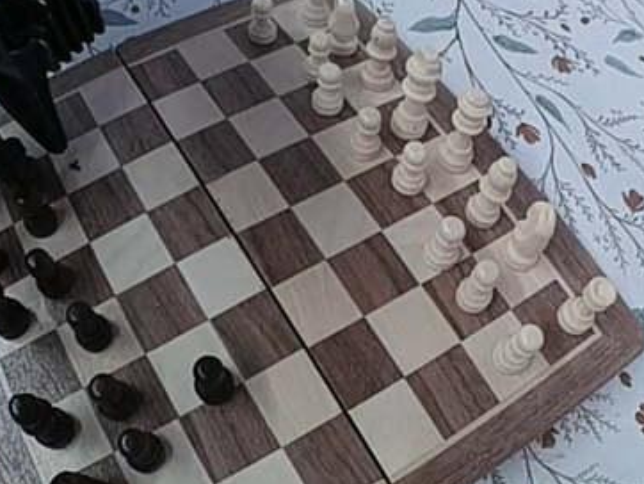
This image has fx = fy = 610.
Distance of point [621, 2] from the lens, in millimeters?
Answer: The distance between the lens and point [621, 2] is 421 mm.
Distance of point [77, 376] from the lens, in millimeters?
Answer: The distance between the lens and point [77, 376] is 232 mm.
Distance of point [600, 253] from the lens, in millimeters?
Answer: The distance between the lens and point [600, 253] is 308 mm.
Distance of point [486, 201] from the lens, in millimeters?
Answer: The distance between the lens and point [486, 201] is 270 mm.
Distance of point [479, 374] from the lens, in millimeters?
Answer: The distance between the lens and point [479, 374] is 244 mm.
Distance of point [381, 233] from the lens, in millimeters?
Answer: The distance between the lens and point [381, 233] is 273 mm.
